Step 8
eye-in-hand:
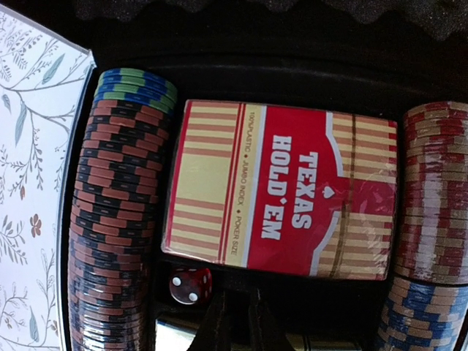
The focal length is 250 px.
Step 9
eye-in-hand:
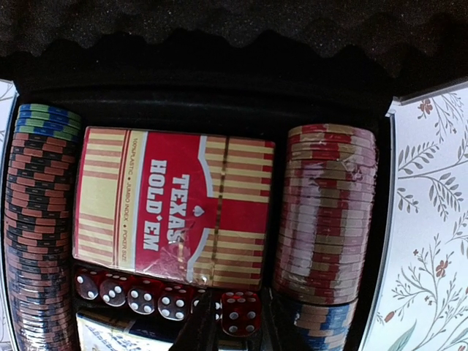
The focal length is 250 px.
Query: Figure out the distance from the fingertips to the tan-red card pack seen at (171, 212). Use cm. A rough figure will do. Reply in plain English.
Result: roughly 5 centimeters
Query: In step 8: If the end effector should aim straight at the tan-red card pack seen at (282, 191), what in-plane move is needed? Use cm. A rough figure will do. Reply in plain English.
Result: Roughly 2 centimeters right and 4 centimeters up.
